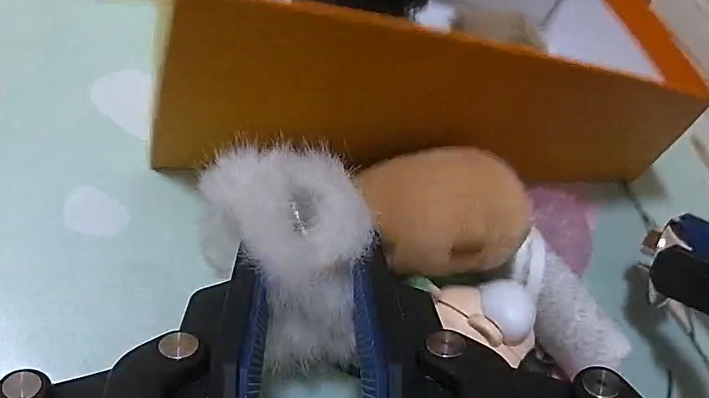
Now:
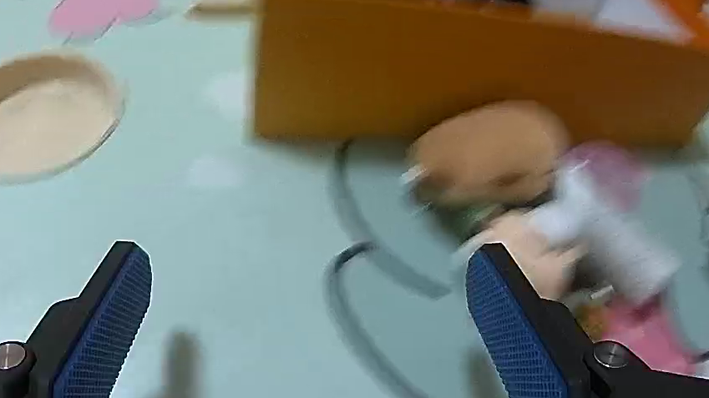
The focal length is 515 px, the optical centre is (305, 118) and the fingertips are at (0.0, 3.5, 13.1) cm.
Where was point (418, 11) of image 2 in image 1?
[360, 25]
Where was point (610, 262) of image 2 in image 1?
[560, 342]
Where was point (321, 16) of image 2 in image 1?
[246, 22]
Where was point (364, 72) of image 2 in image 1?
[290, 100]
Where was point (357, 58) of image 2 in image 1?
[283, 83]
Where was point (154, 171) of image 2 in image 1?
[22, 205]
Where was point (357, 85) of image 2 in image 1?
[281, 110]
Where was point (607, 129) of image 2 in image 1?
[556, 168]
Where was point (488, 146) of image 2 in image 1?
[439, 205]
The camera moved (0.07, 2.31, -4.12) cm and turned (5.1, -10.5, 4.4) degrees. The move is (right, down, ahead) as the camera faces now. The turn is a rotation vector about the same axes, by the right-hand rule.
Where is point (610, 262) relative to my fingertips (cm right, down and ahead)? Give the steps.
Match in image 1: (560, 342)
Lens distortion: too large to triangulate
Depth by eye ~ 15.1 cm
Right of the camera ~ 10.6 cm
Down from the camera ~ 5.0 cm
From the fingertips = (right, down, depth) - fingertips = (10.6, 5.0, 15.1) - (0.0, 3.5, 13.1) = (10.6, 1.5, 2.0) cm
Is that point where the fingertips would close? no
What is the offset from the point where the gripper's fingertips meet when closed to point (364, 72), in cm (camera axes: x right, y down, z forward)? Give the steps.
Match in image 1: (290, 100)
Lens distortion: small
With the camera's turn undone = (290, 100) rotated by (-5.1, 10.5, -4.4) degrees = (385, 144)
Disparity in y = 144 - 72 = 72 px
Pixels from centre = 144 - 118 = 26 px
Depth = (focal length * move down - pixels from centre * move ahead) / disparity = (515 * 2.31 - 26 * (-4.12)) / 72 = (1189.65 - (-107.12)) / 72 = 1296.77 / 72 = 18.0 cm
Right of the camera = (x - centre x) * depth / focal length = (364 - 305) * 18.0 / 515 = 2.1 cm
Down from the camera = (y - centre y) * depth / focal length = (72 - 118) * 18.0 / 515 = -1.6 cm
From the fingertips = (right, down, depth) - fingertips = (2.1, -1.6, 18.0) - (0.0, 3.5, 13.1) = (2.1, -5.1, 4.9) cm
Is that point where the fingertips would close? no
